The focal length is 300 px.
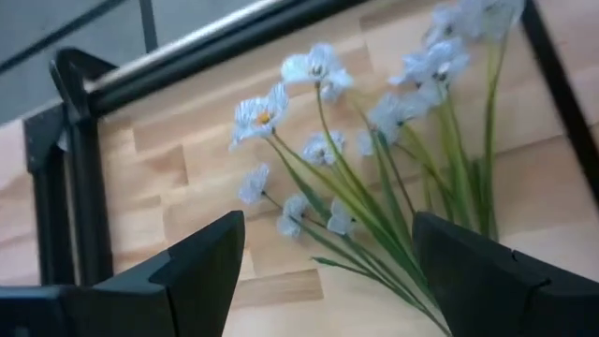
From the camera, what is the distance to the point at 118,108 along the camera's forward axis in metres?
0.304

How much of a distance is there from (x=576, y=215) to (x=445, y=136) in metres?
0.085

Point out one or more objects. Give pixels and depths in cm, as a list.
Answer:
- pale blue-white sprig (386,185): 21.0 cm

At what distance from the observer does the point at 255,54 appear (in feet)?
0.836

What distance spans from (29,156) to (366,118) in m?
0.352

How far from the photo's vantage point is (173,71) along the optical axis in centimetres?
27.2

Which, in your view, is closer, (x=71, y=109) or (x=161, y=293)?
(x=161, y=293)

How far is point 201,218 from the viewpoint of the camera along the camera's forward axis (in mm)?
262

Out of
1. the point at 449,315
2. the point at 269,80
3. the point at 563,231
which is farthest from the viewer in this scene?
the point at 269,80

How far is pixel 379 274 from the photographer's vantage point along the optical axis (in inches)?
8.19

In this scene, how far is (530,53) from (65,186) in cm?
41.4

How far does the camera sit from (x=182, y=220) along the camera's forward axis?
0.269 meters

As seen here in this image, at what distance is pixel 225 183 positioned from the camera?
0.841ft

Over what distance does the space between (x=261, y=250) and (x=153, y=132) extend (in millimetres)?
155

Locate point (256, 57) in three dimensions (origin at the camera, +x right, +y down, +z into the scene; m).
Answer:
(-0.038, -0.096, 0.254)

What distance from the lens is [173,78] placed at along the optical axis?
0.908ft

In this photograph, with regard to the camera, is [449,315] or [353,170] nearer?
[449,315]

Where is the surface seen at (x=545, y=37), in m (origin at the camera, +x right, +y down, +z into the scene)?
(0.152, -0.084, 0.187)
